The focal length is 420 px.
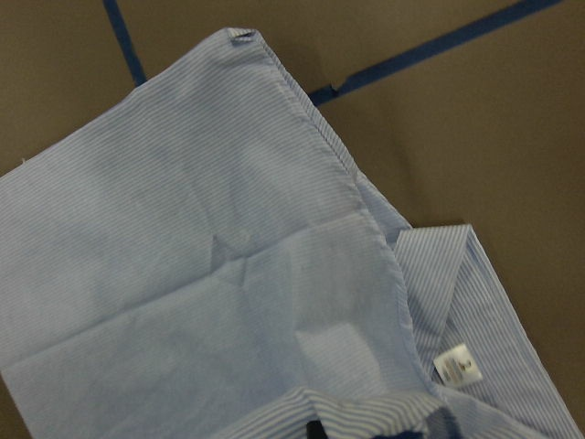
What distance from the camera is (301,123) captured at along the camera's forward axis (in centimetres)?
26.6

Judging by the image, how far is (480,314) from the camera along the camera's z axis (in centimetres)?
26.6

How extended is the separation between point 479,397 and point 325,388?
3.84 inches

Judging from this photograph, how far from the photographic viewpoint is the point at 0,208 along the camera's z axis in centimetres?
33.0

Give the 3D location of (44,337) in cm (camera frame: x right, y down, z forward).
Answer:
(-19.8, 9.4, 33.4)

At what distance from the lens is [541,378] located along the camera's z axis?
0.265 metres

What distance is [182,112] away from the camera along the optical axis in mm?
294

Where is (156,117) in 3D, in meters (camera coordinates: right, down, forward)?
(-0.096, -0.071, 0.298)

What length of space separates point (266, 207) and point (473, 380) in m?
0.171

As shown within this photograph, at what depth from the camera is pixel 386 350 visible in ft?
0.874

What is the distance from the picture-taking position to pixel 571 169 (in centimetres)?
25.8

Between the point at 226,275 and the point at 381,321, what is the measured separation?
0.109 meters

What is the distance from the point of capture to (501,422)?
263 mm

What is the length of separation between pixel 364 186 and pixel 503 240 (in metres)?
0.094

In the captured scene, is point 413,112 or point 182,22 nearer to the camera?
point 413,112

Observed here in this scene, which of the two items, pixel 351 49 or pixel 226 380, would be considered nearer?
pixel 351 49

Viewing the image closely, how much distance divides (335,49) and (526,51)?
117mm

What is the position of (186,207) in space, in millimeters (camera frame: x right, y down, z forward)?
(-76, -8, 298)

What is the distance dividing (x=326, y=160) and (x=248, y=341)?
0.136m

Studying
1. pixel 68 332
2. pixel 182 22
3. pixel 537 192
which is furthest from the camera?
pixel 68 332

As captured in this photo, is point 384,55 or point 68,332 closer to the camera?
point 384,55

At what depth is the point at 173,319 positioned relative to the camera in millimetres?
304

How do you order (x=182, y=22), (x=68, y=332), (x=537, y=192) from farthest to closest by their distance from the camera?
(x=68, y=332) → (x=182, y=22) → (x=537, y=192)
